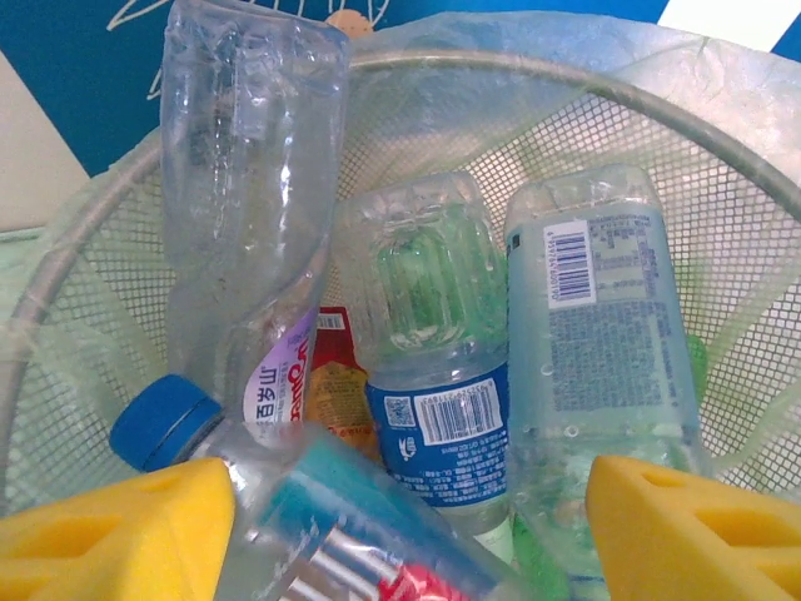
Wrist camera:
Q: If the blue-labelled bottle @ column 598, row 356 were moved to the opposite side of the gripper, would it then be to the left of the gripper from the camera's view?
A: Yes
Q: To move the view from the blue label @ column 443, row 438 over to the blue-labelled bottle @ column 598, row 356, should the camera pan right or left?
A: Right
